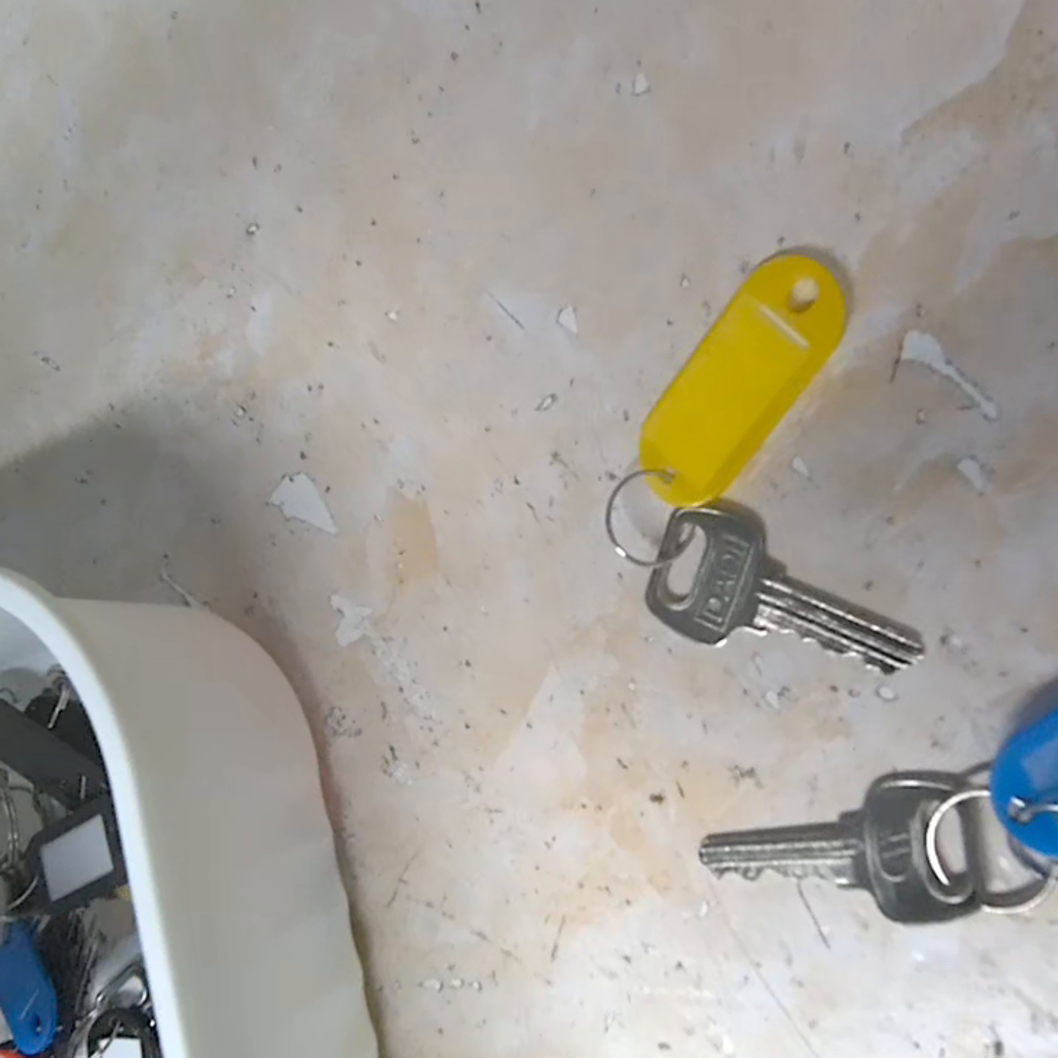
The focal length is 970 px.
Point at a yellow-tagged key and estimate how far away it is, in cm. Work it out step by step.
Location: (764, 349)
Edges: (698, 347), (785, 412)
Span in the image = √((785 - 698)² + (412 - 347)²) = 109 px
Real span ≈ 2.0 cm
Depth = focal length × real span / span in the image = 970 × 2.0 / 109 = 17.8 cm
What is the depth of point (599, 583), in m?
0.199
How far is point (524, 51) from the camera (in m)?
0.198
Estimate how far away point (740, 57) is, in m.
0.180
